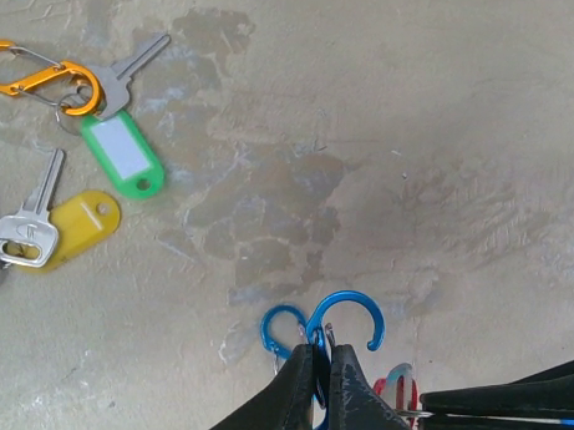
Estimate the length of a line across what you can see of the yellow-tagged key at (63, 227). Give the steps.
True size ~ 2.3 cm
Edges: (52, 208), (79, 255)
Size in the image = sqrt((79 - 52)**2 + (255 - 208)**2) = 54 px
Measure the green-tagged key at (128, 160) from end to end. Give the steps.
True size ~ 4.1 cm
Edges: (103, 121), (151, 195)
Size in the image = sqrt((151 - 103)**2 + (195 - 121)**2) = 88 px
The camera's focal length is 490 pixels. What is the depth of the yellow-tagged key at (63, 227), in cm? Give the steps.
Distance from the camera = focal length * true size / size in the image = 490 * 2.3 / 54 = 20.9 cm
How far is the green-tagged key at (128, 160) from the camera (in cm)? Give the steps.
Distance from the camera = focal length * true size / size in the image = 490 * 4.1 / 88 = 22.8 cm
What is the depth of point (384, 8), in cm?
26.1
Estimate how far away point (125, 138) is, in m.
0.217
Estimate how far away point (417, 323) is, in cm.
26.1
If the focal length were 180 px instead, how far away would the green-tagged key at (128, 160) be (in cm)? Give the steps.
Distance from the camera = focal length * true size / size in the image = 180 * 4.1 / 88 = 8.4 cm
